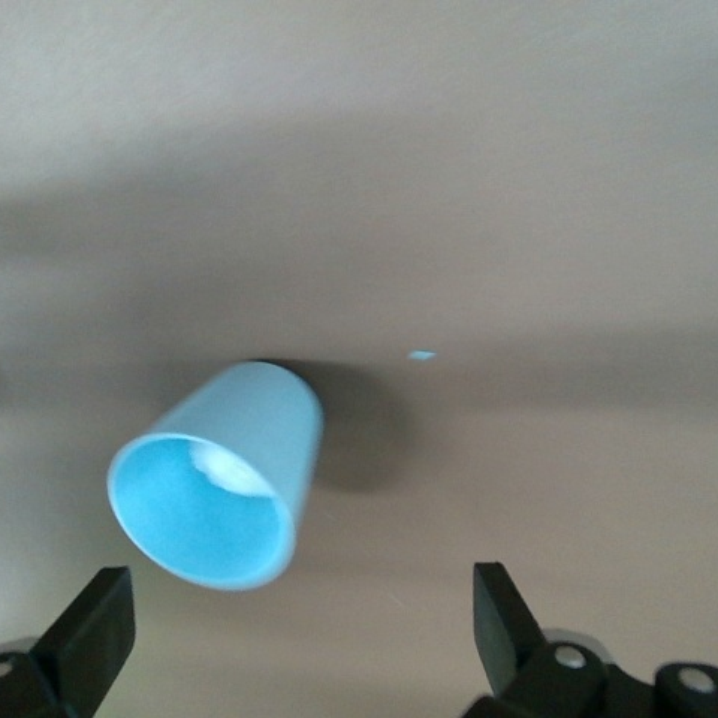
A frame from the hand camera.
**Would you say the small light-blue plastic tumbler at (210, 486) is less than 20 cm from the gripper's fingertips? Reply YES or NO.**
YES

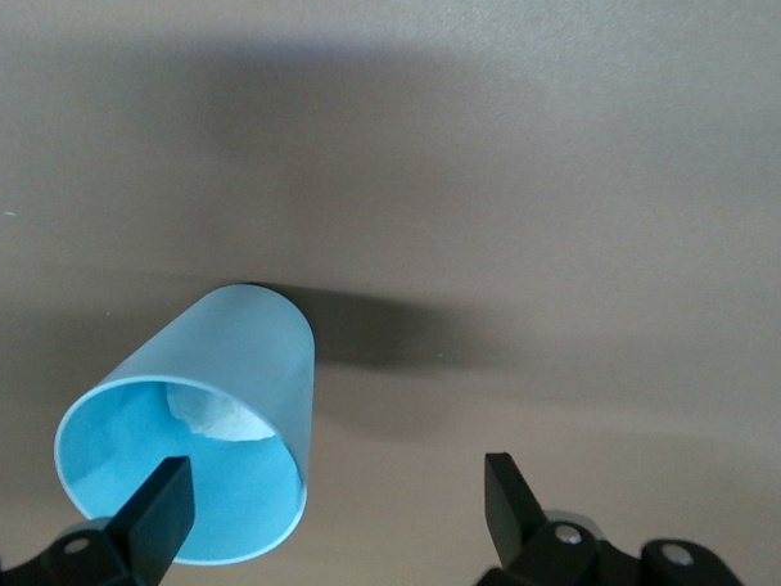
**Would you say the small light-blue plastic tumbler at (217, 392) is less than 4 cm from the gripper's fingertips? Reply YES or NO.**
NO

